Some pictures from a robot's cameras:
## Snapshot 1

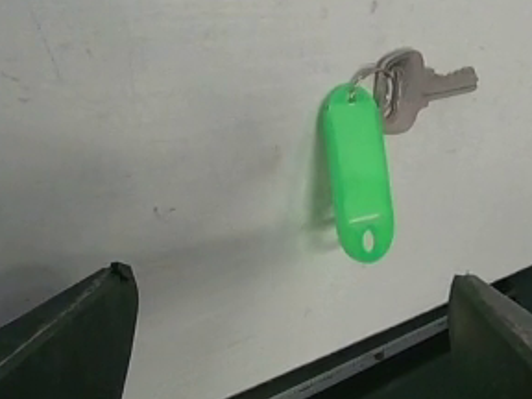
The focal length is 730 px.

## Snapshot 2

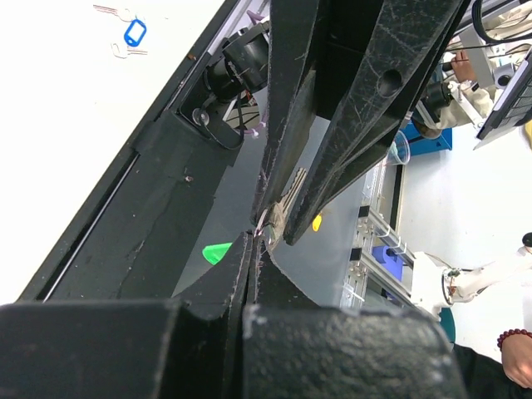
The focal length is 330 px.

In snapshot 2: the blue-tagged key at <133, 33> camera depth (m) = 0.47
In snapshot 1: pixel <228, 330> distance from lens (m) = 0.19
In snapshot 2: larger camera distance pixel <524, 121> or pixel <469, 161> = pixel <469, 161>
